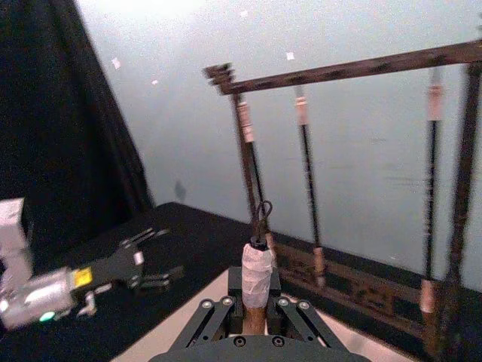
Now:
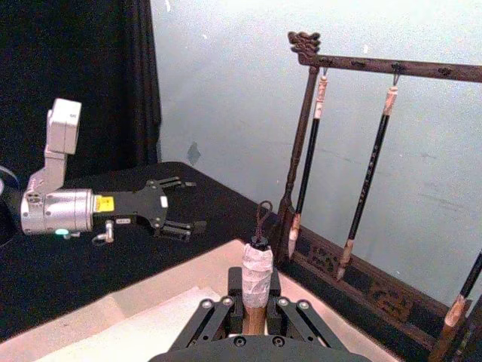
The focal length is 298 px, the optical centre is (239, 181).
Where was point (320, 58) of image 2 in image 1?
[231, 86]
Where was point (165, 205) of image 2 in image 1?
[140, 261]
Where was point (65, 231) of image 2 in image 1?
[50, 315]
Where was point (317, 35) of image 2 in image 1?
[227, 65]
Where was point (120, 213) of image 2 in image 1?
[98, 281]
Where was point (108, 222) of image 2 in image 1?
[88, 294]
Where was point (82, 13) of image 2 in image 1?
[41, 96]
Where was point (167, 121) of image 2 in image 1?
[149, 167]
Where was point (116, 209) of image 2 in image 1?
[94, 278]
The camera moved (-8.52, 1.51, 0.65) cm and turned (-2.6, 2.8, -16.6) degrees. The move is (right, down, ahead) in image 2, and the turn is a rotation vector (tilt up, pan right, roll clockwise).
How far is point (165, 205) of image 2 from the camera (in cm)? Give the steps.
Same point in image 1: (140, 261)
Lens distortion: small
Without the rotation = (140, 261) rotated by (2.6, -2.8, 16.6) degrees = (108, 214)
Shift in x = 108 - 165 = -57 px
Pixels from centre = 108 - 239 = -131 px
Depth = (focal length × move right - pixels from centre × move ahead) / shift = (298 × (-8.52) - (-131) × 0.65) / (-57) = (-2538.96 - (-85.15)) / (-57) = -2453.81 / (-57) = 43.0 cm
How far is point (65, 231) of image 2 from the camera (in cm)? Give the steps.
Same point in image 1: (50, 315)
Lens distortion: small
Without the rotation = (50, 315) rotated by (2.6, -2.8, 16.6) degrees = (3, 241)
Shift in x = 3 - 65 = -62 px
Pixels from centre = 3 - 239 = -236 px
Depth = (focal length × move right - pixels from centre × move ahead) / shift = (298 × (-8.52) - (-236) × 0.65) / (-62) = (-2538.96 - (-153.4)) / (-62) = -2385.56 / (-62) = 38.5 cm
